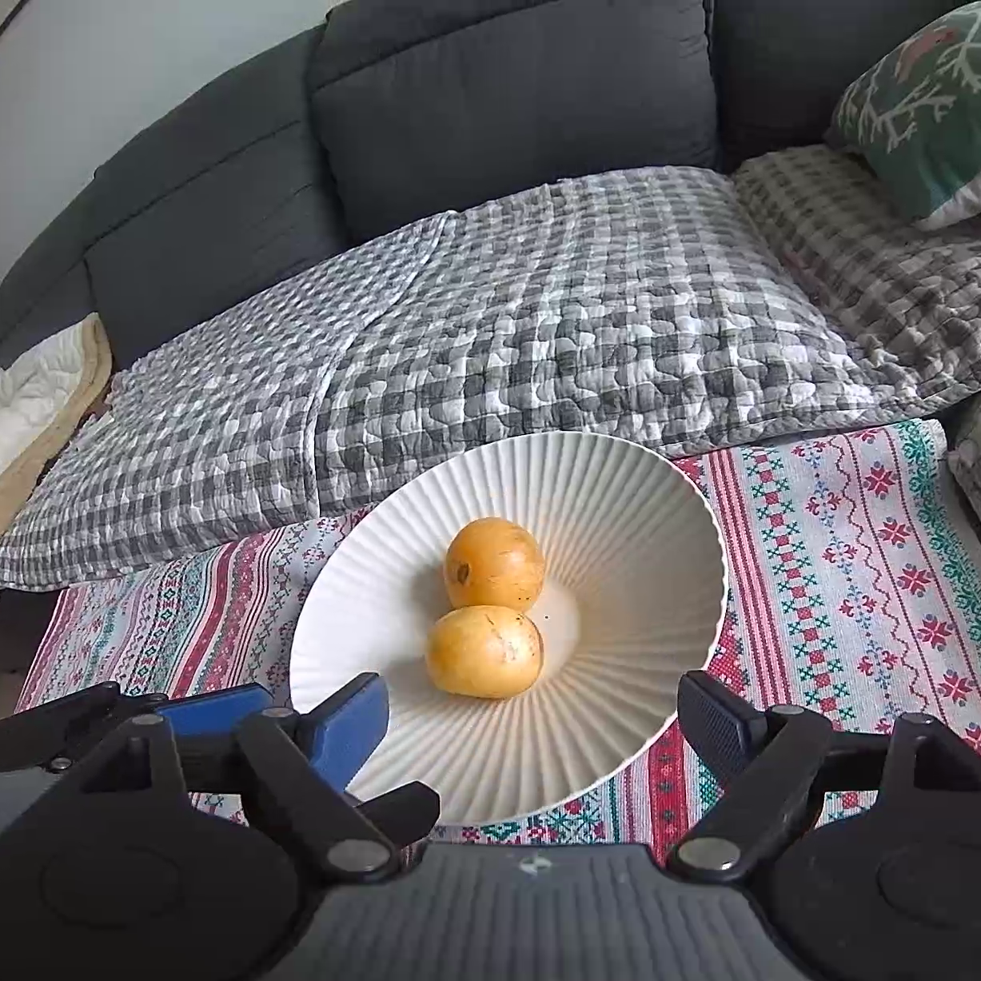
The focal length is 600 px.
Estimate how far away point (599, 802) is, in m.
0.214
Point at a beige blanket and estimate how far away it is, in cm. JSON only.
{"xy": [28, 424], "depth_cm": 86.7}
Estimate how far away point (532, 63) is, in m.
0.562
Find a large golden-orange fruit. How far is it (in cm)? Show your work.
Location: (495, 564)
Opposite edges: (445, 560), (544, 566)
Size in pixels = sqrt((544 - 445)^2 + (566 - 560)^2) = 99 px
Real size: about 4.8 cm
Depth = focal length * real size / size in pixels = 600 * 4.8 / 99 = 29.1 cm
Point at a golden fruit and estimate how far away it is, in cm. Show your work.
Location: (481, 651)
Opposite edges: (425, 652), (542, 652)
Size in pixels = 542 - 425 = 117 px
Real size: about 4.8 cm
Depth = focal length * real size / size in pixels = 600 * 4.8 / 117 = 24.6 cm
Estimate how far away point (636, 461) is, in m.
0.288
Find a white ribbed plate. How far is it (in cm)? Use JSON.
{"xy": [628, 612], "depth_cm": 25.9}
